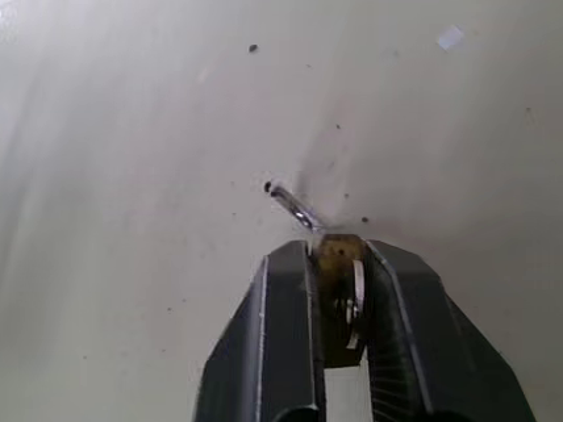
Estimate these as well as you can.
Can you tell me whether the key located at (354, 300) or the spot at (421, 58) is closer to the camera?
The key located at (354, 300).
